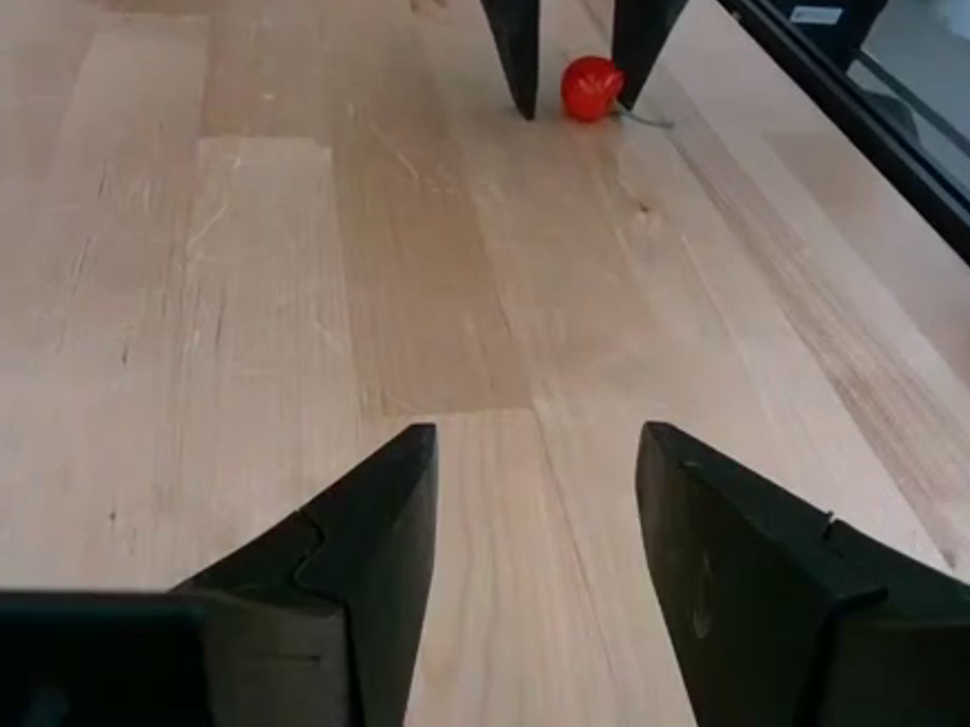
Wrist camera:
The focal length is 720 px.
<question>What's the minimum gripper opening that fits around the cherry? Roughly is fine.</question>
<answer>25 mm.</answer>
